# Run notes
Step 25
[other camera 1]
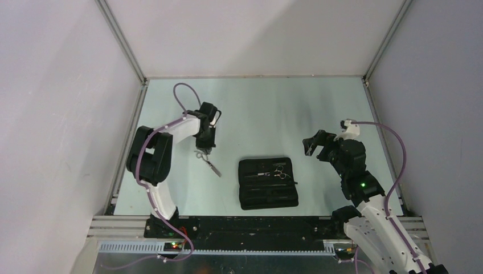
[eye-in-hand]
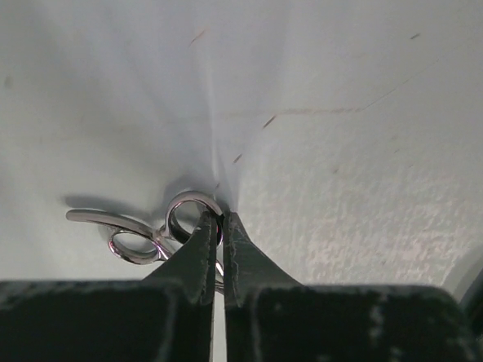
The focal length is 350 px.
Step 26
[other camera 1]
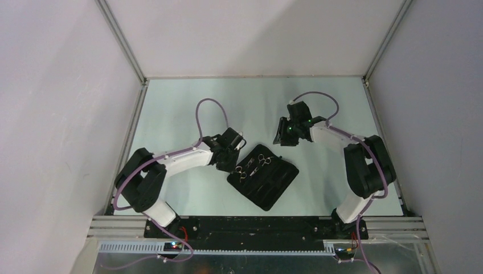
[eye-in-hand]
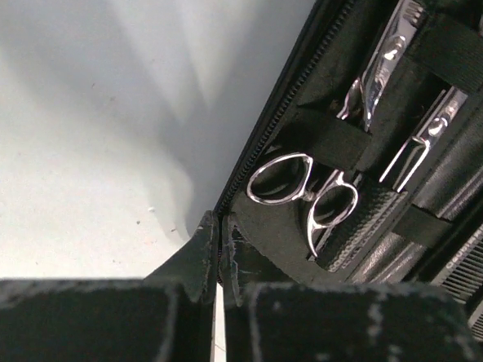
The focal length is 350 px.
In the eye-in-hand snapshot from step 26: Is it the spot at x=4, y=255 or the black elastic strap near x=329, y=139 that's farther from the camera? the spot at x=4, y=255
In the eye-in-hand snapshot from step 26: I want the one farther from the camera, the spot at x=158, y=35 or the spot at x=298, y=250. the spot at x=298, y=250
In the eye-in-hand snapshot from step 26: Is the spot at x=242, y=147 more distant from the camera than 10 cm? yes
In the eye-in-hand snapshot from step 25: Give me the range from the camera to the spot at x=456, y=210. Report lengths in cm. 15.7 cm
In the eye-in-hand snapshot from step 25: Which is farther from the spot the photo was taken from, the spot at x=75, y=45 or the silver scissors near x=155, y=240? the silver scissors near x=155, y=240
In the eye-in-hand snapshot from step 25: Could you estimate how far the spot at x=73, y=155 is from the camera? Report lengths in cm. 13.1 cm
